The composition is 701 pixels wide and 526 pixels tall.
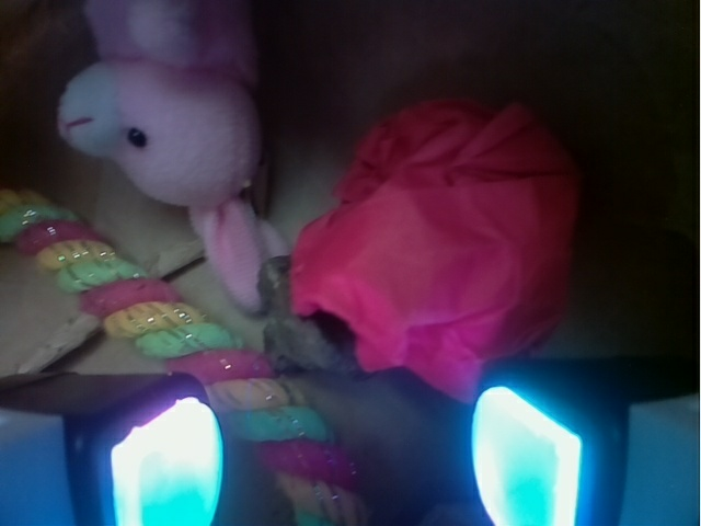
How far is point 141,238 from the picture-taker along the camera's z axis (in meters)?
0.112

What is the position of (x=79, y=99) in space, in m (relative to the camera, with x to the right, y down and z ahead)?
(-0.051, -0.034, 0.068)

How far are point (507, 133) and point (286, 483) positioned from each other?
89mm

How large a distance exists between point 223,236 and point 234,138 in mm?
26

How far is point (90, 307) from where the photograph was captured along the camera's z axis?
95 mm

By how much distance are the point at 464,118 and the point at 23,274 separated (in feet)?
0.449

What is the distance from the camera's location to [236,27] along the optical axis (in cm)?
7.3

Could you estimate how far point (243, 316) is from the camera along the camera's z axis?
0.107m

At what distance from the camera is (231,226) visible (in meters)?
0.093

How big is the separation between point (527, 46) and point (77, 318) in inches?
5.33

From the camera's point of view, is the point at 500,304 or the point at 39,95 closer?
the point at 500,304

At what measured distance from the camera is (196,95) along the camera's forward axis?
0.073 m

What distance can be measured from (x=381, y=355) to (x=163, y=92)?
0.067m

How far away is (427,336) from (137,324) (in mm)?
72

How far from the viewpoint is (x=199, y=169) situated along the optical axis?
0.079 metres

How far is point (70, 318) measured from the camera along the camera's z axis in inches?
4.33

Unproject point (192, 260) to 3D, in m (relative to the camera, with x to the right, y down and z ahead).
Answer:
(-0.042, -0.002, 0.108)

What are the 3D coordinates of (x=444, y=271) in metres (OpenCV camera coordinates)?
(0.017, 0.001, 0.055)

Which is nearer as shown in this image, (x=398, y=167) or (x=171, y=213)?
(x=398, y=167)

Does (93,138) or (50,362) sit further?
(50,362)

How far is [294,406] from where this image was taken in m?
0.089
